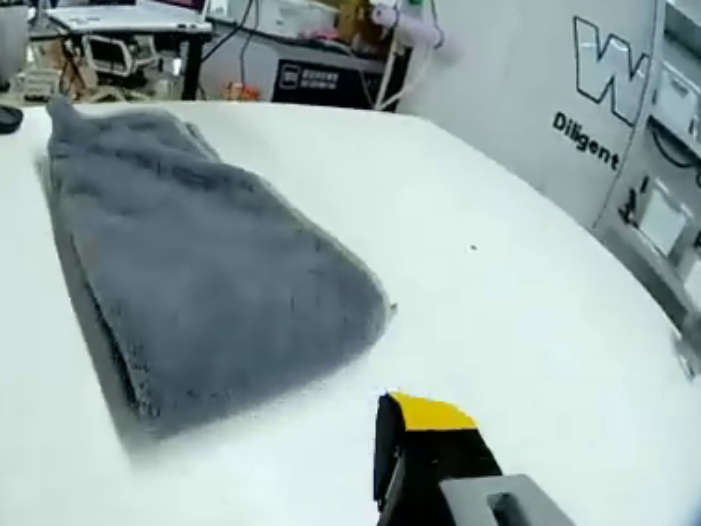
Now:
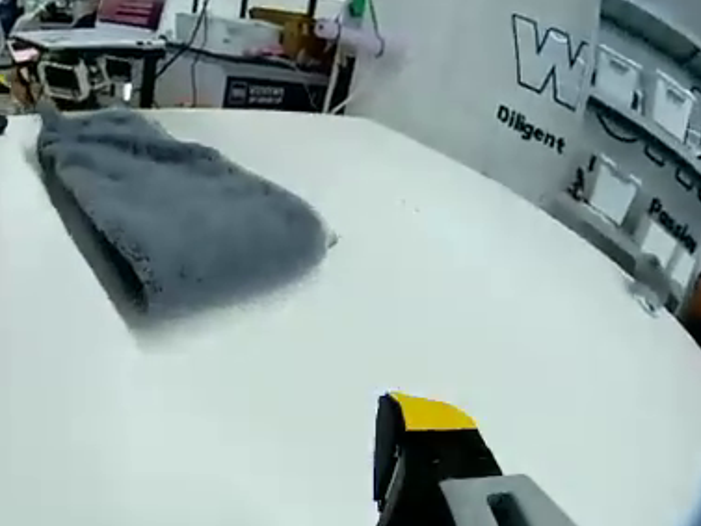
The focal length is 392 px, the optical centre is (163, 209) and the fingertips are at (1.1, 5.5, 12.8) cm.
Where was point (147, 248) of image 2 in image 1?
[150, 347]
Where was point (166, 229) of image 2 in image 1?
[180, 308]
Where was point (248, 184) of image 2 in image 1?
[292, 234]
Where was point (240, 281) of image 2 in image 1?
[268, 383]
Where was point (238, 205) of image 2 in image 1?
[277, 267]
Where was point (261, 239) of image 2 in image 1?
[300, 324]
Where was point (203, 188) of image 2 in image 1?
[236, 236]
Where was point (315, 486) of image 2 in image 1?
out of view
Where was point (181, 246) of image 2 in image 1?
[196, 338]
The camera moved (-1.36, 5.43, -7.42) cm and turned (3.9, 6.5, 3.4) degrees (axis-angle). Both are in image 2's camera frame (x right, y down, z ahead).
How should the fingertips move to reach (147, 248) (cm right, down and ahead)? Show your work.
Same point in image 1: (150, 347)
Lens distortion: small
With the camera's turn undone = (150, 347) rotated by (-3.9, -6.5, -3.4) degrees = (114, 381)
Parallax in y = 381 - 248 = 133 px
Pixels from centre = 381 - 209 = 172 px
Depth = (focal length * move down - pixels from centre * move ahead) / parallax = (392 * 5.43 - 172 * (-7.42)) / 133 = (2128.56 - (-1276.24)) / 133 = 3404.8 / 133 = 25.6 cm
Right of the camera = (x - centre x) * depth / focal length = (147 - 163) * 25.6 / 392 = -1.0 cm
Down from the camera = (y - centre y) * depth / focal length = (248 - 209) * 25.6 / 392 = 2.5 cm
Offset = (right, down, depth) - fingertips = (-1.0, 2.5, 25.6) - (1.1, 5.5, 12.8) = (-2.1, -3.0, 12.8) cm
Between the fingers? no
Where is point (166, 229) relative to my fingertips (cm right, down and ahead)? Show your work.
Same point in image 1: (180, 308)
Lens distortion: small
With the camera's turn undone = (180, 308) rotated by (-3.9, -6.5, -3.4) degrees = (142, 337)
Parallax in y = 337 - 229 = 108 px
Pixels from centre = 337 - 209 = 128 px
Depth = (focal length * move down - pixels from centre * move ahead) / parallax = (392 * 5.43 - 128 * (-7.42)) / 108 = (2128.56 - (-949.76)) / 108 = 3078.32 / 108 = 28.5 cm
Right of the camera = (x - centre x) * depth / focal length = (166 - 163) * 28.5 / 392 = 0.2 cm
Down from the camera = (y - centre y) * depth / focal length = (229 - 209) * 28.5 / 392 = 1.5 cm
Offset = (right, down, depth) - fingertips = (0.2, 1.5, 28.5) - (1.1, 5.5, 12.8) = (-0.9, -4.0, 15.7) cm
Between the fingers? no
